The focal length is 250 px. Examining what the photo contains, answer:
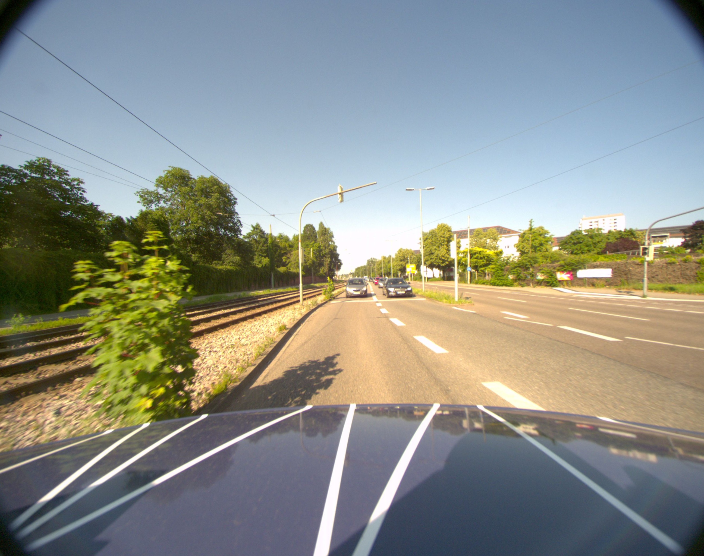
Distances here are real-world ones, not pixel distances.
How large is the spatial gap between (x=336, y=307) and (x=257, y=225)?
71881mm

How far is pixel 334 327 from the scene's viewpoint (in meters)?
8.52

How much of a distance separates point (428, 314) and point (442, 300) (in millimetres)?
4252

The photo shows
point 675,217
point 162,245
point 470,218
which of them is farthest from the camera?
point 470,218

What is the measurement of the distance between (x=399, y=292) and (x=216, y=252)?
2330 centimetres

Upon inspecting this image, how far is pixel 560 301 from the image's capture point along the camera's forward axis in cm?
1467

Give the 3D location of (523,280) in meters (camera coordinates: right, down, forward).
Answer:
(19.31, -0.04, 28.01)

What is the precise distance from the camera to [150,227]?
16731 mm

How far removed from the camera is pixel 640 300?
14758 mm

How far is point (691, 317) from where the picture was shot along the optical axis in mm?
8666

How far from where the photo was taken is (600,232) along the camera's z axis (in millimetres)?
62791

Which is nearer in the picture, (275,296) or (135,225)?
(135,225)

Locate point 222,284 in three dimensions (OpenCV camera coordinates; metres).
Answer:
(-13.92, 0.43, 26.36)

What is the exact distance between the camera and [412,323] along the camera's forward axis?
346 inches

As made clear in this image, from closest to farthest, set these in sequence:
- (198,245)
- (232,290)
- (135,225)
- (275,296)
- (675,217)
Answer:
(675,217)
(135,225)
(275,296)
(232,290)
(198,245)

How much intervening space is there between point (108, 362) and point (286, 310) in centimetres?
1177

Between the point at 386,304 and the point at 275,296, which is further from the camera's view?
the point at 275,296

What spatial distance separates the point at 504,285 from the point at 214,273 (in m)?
32.9

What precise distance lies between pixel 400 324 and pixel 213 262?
1124 inches

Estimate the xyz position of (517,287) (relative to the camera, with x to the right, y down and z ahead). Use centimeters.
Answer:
(1876, 77, 2832)

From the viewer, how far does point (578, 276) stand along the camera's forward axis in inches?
905

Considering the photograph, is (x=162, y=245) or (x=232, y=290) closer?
(x=162, y=245)

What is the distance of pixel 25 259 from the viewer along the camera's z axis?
1122cm
